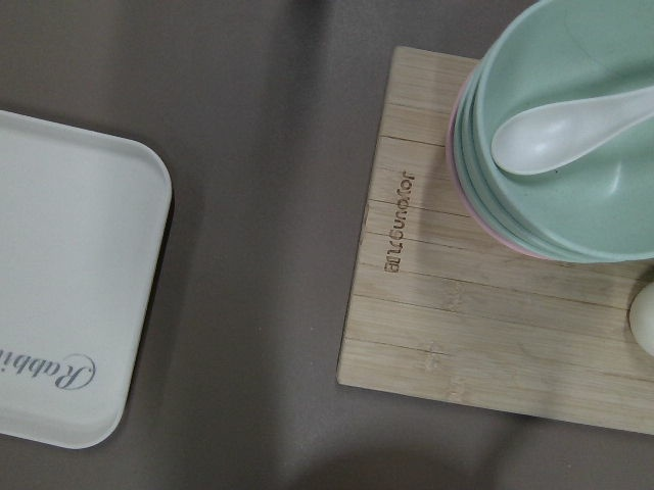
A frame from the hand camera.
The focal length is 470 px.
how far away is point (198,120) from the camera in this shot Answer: about 0.338m
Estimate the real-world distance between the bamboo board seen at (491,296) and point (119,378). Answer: about 0.273m
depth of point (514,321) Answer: about 0.330m
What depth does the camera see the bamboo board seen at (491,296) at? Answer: about 0.329m
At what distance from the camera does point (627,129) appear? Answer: about 0.260m
